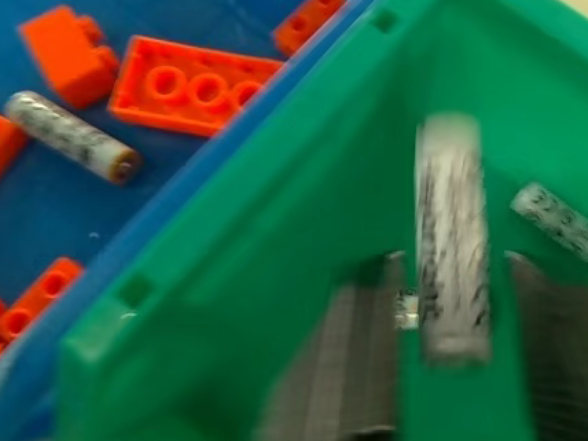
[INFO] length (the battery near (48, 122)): 48 millimeters
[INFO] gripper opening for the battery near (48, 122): 13 millimeters
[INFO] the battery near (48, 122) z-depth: 179 millimeters
